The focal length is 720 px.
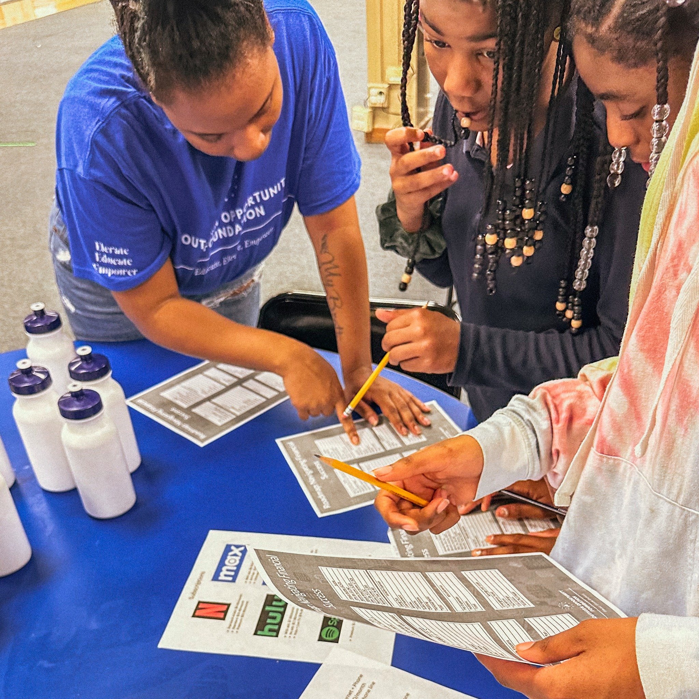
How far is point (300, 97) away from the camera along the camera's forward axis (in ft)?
4.47

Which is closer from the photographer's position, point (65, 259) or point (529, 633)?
point (529, 633)

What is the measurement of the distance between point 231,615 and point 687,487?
597mm

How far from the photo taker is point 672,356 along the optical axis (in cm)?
68

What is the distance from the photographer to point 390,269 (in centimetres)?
368

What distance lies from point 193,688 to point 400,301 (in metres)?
1.30

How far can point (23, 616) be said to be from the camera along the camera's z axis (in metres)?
0.99

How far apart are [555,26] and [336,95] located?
1.81 feet

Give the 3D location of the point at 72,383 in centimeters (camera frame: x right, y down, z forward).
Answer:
(-43, 5, 112)

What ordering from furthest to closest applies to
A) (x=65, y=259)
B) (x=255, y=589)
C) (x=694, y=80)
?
(x=65, y=259)
(x=255, y=589)
(x=694, y=80)

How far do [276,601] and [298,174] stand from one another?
0.86 meters

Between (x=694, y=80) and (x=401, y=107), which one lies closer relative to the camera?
(x=694, y=80)

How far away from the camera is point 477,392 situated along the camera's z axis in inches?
56.9

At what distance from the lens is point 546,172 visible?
115cm

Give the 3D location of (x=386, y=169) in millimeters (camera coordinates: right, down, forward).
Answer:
(229, -1121, 4512)

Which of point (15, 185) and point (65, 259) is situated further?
point (15, 185)

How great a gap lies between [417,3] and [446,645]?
0.89m

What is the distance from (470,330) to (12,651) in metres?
0.84

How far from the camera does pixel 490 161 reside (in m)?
1.19

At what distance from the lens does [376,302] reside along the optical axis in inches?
78.7

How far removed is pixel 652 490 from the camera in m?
0.74

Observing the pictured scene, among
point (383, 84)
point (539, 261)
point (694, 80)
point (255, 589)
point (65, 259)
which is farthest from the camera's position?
point (383, 84)

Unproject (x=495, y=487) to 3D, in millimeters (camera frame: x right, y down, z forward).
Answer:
(193, 182, 958)
